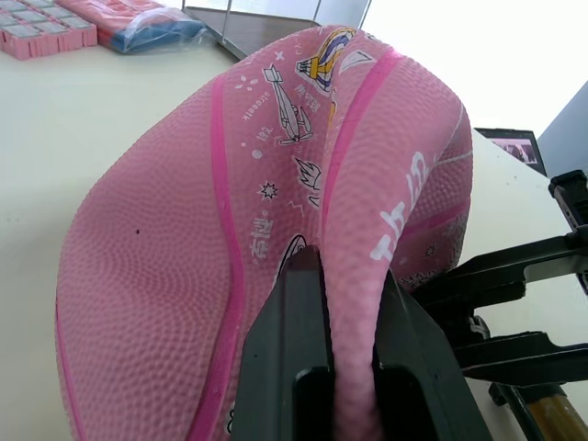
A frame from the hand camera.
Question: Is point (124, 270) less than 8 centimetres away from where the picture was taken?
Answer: no

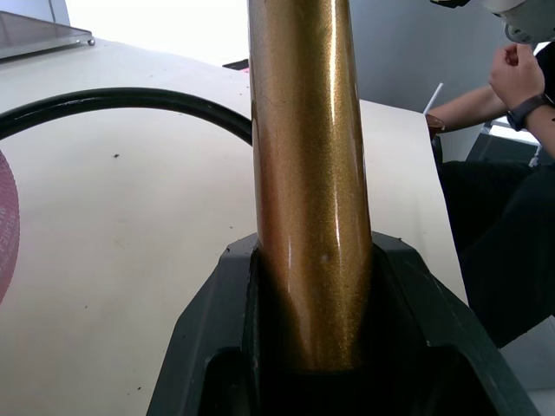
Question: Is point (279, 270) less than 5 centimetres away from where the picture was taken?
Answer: no

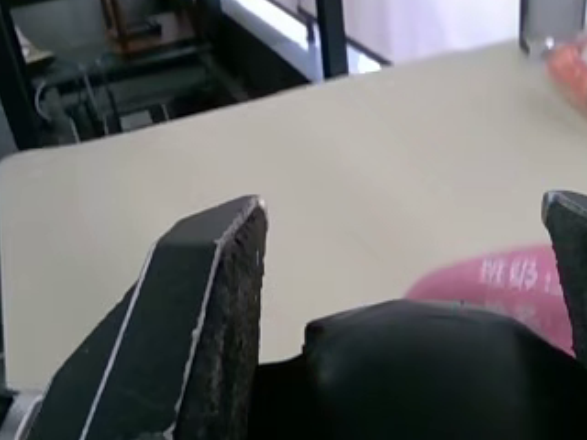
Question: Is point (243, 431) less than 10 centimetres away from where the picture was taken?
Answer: yes

